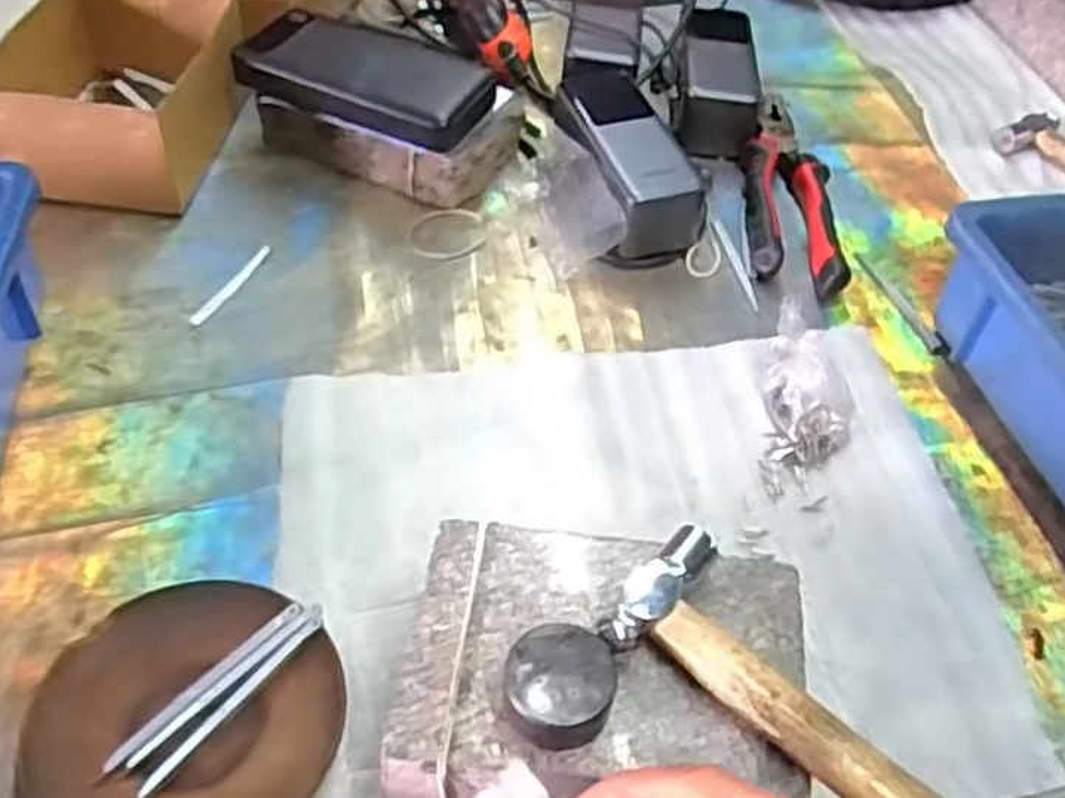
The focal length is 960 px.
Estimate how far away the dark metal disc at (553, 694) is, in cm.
33.3
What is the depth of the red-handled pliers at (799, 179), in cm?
65.1
